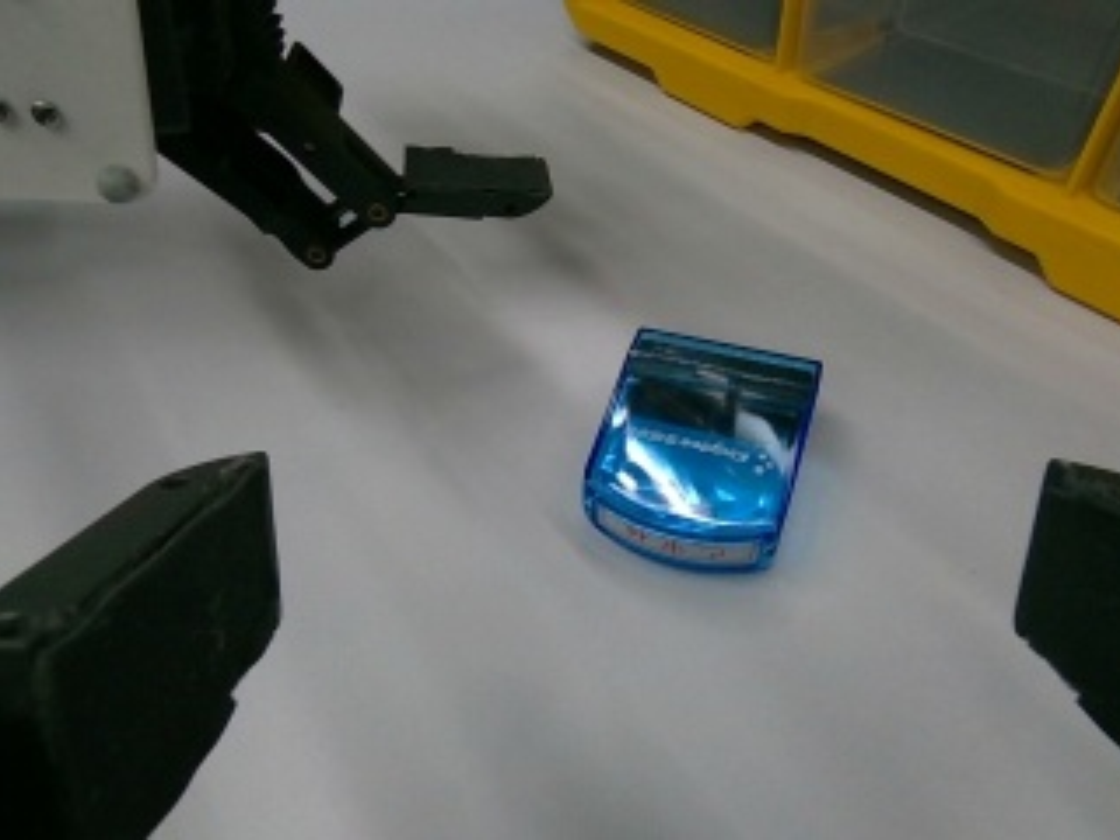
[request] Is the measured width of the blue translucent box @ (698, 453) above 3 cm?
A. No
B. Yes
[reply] B
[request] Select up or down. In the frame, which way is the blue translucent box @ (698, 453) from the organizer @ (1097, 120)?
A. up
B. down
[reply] B
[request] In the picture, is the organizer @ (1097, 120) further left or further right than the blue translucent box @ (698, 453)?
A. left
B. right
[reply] B
